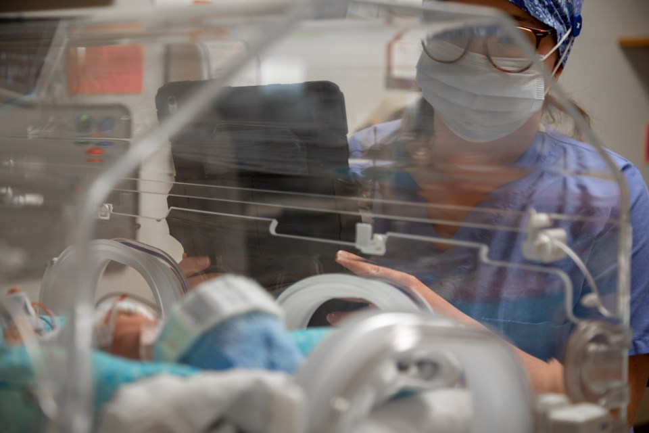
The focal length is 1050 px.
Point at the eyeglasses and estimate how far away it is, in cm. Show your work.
Position in the image: (491, 46)
Edge pixels: (421, 44), (554, 35)
Span in pixels = sqrt((554 - 421)^2 + (44 - 35)^2) = 133 px
Actual span ≈ 13.3 cm
Distance from the camera = focal length * actual span / span in pixels = 1050 * 13.3 / 133 = 105.0 cm
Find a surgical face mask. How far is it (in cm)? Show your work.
Position in the image: (480, 95)
Edge pixels: (416, 80), (539, 108)
Span in pixels = sqrt((539 - 416)^2 + (108 - 80)^2) = 126 px
Actual span ≈ 13.5 cm
Distance from the camera = focal length * actual span / span in pixels = 1050 * 13.5 / 126 = 112.5 cm
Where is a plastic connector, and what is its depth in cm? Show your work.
Position in the image: (543, 239)
Edge pixels: (533, 209), (549, 262)
Span in pixels = sqrt((549 - 533)^2 + (262 - 209)^2) = 55 px
Actual span ≈ 4.8 cm
Distance from the camera = focal length * actual span / span in pixels = 1050 * 4.8 / 55 = 91.6 cm
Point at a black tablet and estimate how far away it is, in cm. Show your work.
Position in the image: (263, 178)
Edge pixels: (230, 87), (295, 280)
Span in pixels = sqrt((295 - 230)^2 + (280 - 87)^2) = 204 px
Actual span ≈ 21.1 cm
Distance from the camera = focal length * actual span / span in pixels = 1050 * 21.1 / 204 = 108.6 cm
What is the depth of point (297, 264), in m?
1.057
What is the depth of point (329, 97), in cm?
111.7
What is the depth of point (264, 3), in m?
0.882
